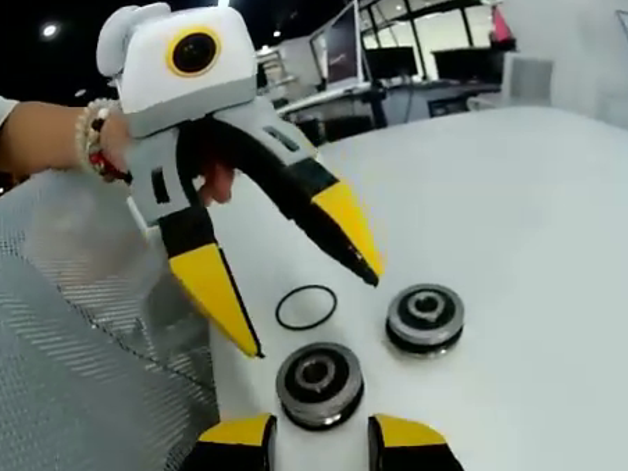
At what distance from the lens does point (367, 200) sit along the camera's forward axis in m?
0.32

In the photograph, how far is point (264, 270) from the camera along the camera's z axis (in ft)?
0.82

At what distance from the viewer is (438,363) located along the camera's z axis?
131 mm

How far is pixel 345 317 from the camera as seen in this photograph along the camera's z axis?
178mm

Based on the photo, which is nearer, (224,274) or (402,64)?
(224,274)

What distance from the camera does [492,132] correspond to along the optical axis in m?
0.48

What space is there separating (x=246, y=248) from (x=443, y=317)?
21.3 cm

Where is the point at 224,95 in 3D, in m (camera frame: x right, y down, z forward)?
(-0.049, -0.079, 0.144)

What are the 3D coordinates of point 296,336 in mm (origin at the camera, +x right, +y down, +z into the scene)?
(-11, 63, 174)

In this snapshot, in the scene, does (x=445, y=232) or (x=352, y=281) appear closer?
(x=352, y=281)

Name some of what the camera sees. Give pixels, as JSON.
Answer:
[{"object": "loose black rubber ring", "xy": [306, 306]}]

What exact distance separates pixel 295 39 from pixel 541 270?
553.4 centimetres

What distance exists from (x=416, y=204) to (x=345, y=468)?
0.25 metres

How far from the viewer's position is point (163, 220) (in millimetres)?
120

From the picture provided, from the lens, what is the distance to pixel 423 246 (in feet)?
0.73

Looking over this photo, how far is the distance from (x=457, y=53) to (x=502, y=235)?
320.6 cm

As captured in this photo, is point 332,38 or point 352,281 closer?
point 352,281

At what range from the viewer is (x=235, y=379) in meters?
0.15
